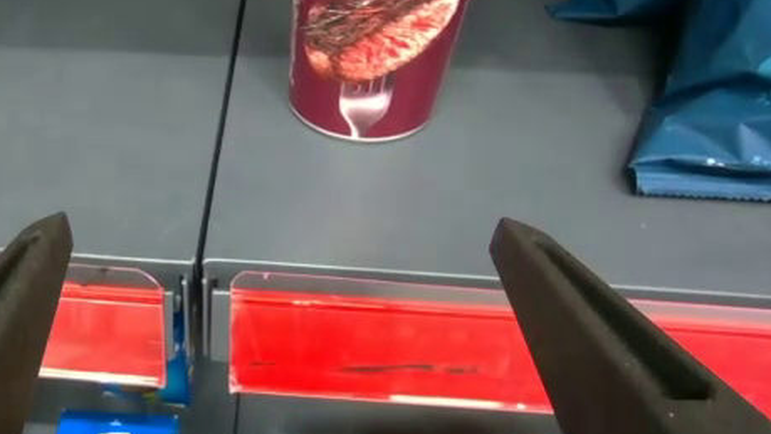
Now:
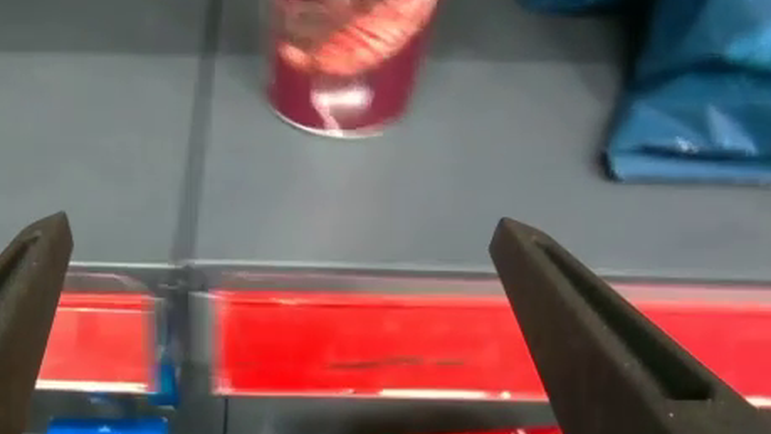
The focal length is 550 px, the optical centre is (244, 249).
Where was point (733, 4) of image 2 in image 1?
[768, 18]
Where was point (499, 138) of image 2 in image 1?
[521, 148]
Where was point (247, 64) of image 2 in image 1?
[275, 67]
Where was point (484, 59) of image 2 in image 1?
[510, 68]
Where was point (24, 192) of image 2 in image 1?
[47, 185]
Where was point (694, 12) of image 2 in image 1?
[728, 26]
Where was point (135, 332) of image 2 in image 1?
[149, 325]
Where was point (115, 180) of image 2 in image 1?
[136, 177]
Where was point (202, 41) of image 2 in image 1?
[230, 42]
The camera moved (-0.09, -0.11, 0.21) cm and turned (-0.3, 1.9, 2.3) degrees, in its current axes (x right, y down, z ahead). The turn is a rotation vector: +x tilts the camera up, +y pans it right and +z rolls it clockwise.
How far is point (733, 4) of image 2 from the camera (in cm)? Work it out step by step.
Match in image 1: (768, 18)
Lens distortion: small
With the camera's turn undone = (768, 18) rotated by (0.3, -1.9, -2.3) degrees = (726, 2)
Disparity in x = 726 - 733 = -7 px, too small to triangulate
Depth by eye ≈ 20.9 cm
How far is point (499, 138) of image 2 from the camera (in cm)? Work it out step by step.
Match in image 1: (521, 148)
Lens distortion: small
With the camera's turn undone = (521, 148) rotated by (0.3, -1.9, -2.3) degrees = (495, 136)
Disparity in x = 495 - 499 = -4 px, too small to triangulate
Depth by eye ≈ 24.8 cm
